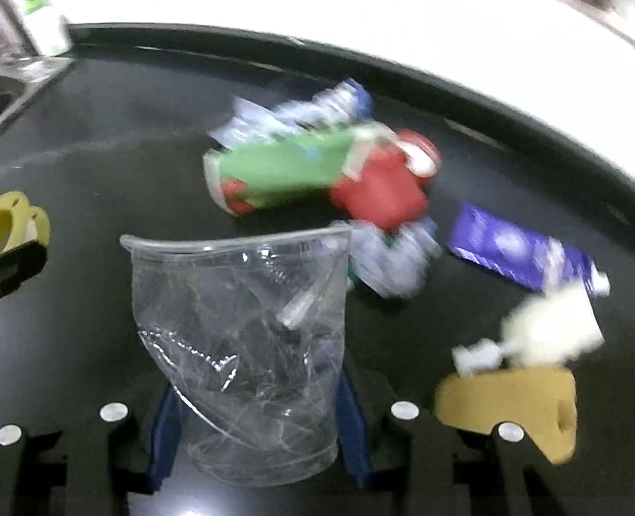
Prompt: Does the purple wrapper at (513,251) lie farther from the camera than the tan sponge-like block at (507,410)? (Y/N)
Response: Y.

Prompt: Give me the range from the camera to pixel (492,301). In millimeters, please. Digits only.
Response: 248

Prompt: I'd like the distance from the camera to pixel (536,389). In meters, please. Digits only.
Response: 0.186

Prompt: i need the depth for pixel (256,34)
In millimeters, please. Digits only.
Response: 369

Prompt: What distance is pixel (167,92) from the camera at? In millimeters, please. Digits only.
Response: 375

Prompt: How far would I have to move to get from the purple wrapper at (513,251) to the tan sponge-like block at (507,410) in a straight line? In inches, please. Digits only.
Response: 5.0

